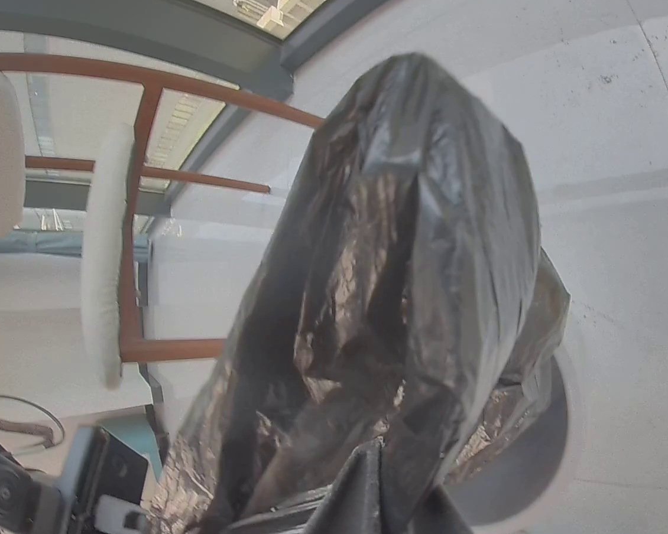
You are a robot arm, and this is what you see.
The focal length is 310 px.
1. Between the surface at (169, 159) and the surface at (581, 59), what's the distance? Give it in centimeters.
171.4 cm
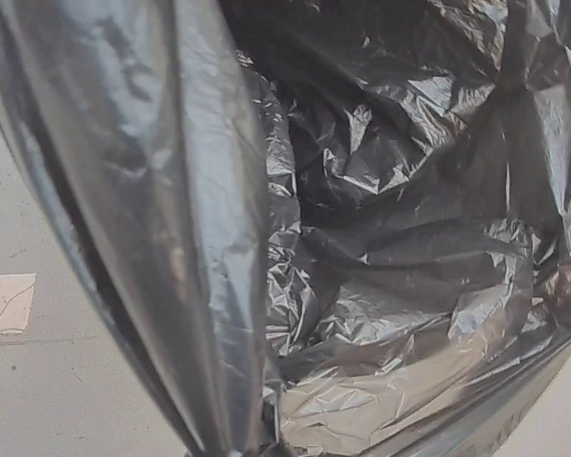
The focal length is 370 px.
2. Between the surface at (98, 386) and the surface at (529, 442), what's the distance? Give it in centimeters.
82.3 cm
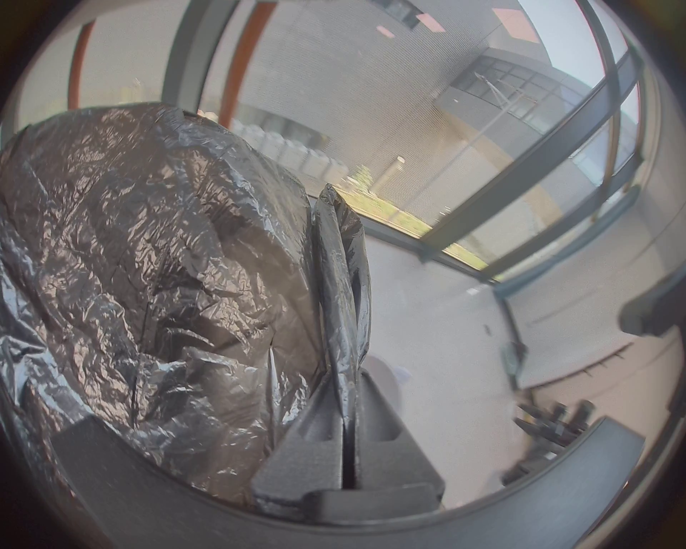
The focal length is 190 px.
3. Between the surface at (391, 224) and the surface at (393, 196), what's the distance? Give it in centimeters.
22.1 cm
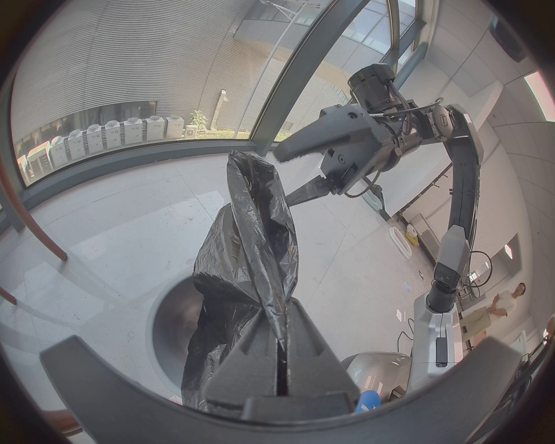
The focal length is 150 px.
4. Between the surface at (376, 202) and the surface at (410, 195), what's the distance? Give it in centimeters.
50.9 cm
